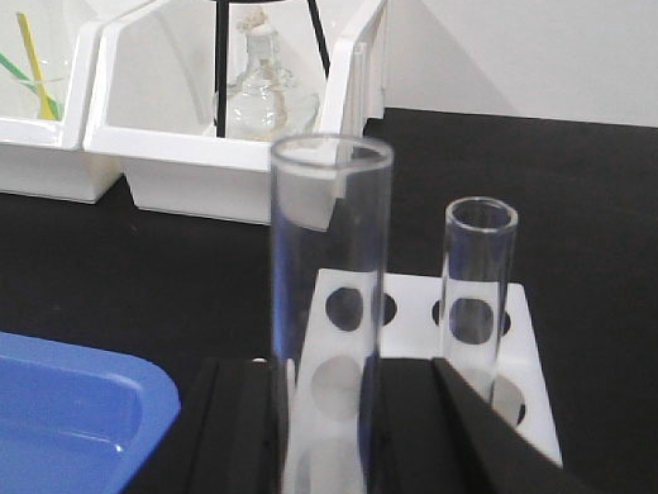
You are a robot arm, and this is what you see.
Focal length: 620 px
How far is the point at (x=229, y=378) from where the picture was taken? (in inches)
Roughly 4.3 in from the viewpoint.
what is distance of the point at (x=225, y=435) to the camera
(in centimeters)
That's 9.5 cm.
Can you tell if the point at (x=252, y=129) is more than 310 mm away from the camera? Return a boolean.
true
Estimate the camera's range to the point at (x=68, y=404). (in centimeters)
Depth: 26.2 cm.
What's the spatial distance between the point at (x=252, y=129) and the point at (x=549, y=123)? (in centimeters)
My estimate is 26.3 cm.
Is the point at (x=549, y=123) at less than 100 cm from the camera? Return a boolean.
true
